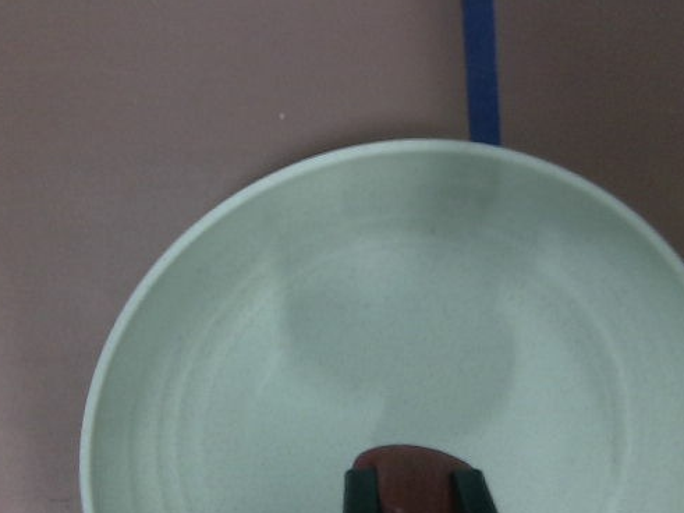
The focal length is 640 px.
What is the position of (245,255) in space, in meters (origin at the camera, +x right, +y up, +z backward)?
(-0.029, 0.000, -0.197)

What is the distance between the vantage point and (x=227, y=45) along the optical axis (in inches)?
7.93

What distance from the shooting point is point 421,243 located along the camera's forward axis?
0.671ft

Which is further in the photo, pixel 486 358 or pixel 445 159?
pixel 486 358

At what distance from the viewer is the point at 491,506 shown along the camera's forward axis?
0.441 ft

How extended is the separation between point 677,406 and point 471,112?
11.5 centimetres

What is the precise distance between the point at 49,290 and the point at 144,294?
0.046m

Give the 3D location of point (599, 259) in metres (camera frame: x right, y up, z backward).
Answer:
(0.080, -0.001, -0.197)

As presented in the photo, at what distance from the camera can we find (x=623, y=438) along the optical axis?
21.3cm

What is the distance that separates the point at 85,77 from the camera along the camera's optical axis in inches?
7.98

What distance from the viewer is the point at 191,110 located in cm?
20.4

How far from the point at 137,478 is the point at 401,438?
0.085 m

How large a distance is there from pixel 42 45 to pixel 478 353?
0.167 m

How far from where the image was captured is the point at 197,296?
19.7cm

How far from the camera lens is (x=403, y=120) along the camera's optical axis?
0.204 meters

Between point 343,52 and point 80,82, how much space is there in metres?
0.082

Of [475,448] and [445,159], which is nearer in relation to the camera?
[445,159]

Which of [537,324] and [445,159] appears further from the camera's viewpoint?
[537,324]

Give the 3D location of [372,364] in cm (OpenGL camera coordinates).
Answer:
(1.0, -3.5, -21.0)

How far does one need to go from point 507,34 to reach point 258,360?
130 mm

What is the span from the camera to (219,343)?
0.677ft
